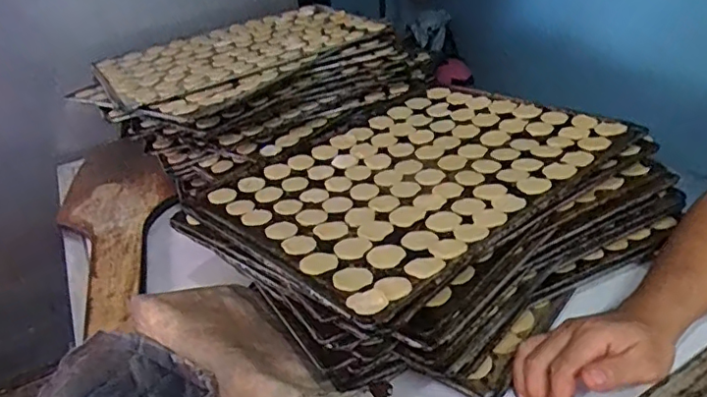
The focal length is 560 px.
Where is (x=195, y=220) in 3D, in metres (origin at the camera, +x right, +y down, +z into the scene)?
(-0.176, 0.025, 0.626)

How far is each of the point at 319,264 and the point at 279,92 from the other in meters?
0.408

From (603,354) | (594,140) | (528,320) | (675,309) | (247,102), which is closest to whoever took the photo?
(603,354)

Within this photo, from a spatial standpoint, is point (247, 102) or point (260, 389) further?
point (247, 102)

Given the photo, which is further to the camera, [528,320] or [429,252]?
[528,320]

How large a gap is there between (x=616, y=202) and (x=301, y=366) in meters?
0.376

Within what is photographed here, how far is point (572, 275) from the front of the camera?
0.598 m

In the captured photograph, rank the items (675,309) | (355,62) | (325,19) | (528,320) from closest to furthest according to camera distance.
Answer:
(675,309) → (528,320) → (355,62) → (325,19)

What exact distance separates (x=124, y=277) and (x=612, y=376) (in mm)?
555

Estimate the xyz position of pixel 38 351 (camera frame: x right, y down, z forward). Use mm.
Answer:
(-755, 367, 1347)

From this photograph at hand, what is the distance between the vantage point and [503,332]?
0.544 m

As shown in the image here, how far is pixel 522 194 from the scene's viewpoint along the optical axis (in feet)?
1.865

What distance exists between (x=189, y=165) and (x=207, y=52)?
23.5 cm

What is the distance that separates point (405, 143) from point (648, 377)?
15.25 inches

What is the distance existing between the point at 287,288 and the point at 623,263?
38.2 cm

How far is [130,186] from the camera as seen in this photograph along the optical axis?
3.140 feet

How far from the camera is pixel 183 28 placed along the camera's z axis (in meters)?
1.290

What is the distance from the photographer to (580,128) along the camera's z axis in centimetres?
68.6

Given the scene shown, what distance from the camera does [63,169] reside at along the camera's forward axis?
43.60 inches

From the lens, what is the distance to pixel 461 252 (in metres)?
0.493

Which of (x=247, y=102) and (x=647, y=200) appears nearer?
(x=647, y=200)

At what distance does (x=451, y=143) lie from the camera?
0.712 m

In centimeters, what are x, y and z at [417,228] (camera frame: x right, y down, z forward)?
(6.2, 2.9, 54.3)
